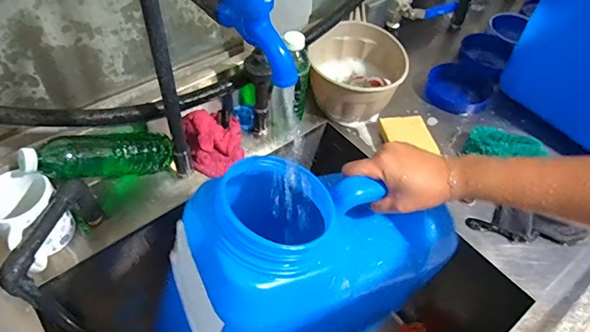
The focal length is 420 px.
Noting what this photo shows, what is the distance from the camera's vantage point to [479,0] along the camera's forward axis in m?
1.002

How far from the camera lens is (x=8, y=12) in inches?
22.47

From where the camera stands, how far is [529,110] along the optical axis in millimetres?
782

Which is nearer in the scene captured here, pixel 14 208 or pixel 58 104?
pixel 14 208

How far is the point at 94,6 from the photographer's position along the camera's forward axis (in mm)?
627

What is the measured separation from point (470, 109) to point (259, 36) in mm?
586

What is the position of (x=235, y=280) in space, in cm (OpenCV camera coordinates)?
(-5.2, 10.0, 36.9)

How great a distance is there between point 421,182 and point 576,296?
333mm

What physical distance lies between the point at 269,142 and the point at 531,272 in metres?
0.453

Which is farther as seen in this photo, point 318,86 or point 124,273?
point 124,273

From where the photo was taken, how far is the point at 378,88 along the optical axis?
2.184 ft

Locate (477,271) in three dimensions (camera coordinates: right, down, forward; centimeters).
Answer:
(33.2, 19.3, 76.8)

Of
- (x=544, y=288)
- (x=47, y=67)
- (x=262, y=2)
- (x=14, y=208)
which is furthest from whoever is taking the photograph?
(x=47, y=67)

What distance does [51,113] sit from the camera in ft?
1.782

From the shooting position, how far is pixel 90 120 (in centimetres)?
56.8

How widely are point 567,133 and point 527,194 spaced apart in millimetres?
433

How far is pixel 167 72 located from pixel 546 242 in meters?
0.582

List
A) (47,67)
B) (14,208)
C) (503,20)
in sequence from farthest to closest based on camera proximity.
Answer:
(503,20) → (47,67) → (14,208)

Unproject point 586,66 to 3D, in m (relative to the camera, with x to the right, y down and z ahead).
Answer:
(0.462, -0.158, 0.668)

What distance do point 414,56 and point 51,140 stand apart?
79.8cm

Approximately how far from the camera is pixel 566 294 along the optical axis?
1.900 ft

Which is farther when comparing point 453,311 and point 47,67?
point 453,311

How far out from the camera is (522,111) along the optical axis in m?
0.790
